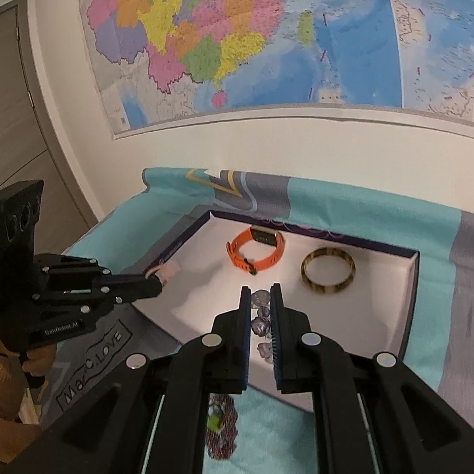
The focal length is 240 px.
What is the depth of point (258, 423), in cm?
15.6
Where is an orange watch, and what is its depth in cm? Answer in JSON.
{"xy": [258, 233], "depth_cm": 31.8}
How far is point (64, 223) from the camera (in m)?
1.100
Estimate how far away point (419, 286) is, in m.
0.217
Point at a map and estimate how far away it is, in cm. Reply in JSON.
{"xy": [187, 38], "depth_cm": 29.4}
